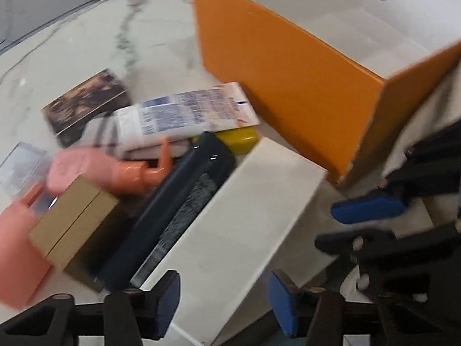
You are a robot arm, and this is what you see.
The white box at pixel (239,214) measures 57 mm across.
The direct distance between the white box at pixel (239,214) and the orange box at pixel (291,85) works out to 103 mm.
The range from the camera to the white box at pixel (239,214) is 218 mm.
